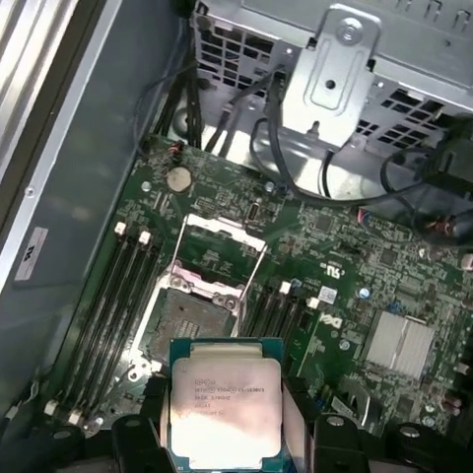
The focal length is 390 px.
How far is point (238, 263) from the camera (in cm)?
31.7
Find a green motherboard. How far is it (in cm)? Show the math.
Pixel: (370, 312)
Opposite edges: (93, 267), (443, 399)
Apparent size = √((443 - 93)² + (399 - 267)²) = 374 px
True size ≈ 29.9 cm
Distance = focal length × true size / apparent size = 390 × 29.9 / 374 = 31.2 cm
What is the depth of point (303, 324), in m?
0.295
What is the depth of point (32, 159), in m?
0.172
